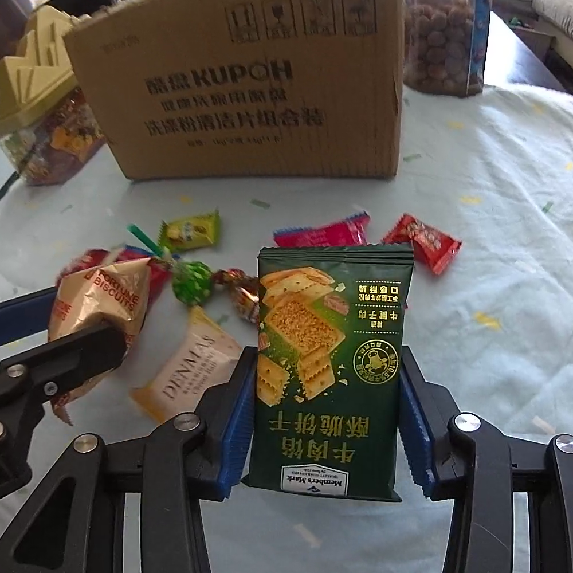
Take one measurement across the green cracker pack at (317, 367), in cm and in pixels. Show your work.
Real span: about 4.3 cm
Edges: (257, 364), (398, 372)
Span in pixels = sqrt((398 - 257)^2 + (372 - 364)^2) = 141 px
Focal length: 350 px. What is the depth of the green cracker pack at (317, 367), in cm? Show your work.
Distance = focal length * real span / span in pixels = 350 * 4.3 / 141 = 10.7 cm
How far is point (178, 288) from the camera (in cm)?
18.4
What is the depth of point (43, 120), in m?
0.252
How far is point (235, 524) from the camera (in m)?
0.120
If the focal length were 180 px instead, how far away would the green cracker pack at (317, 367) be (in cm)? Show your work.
Distance = focal length * real span / span in pixels = 180 * 4.3 / 141 = 5.5 cm
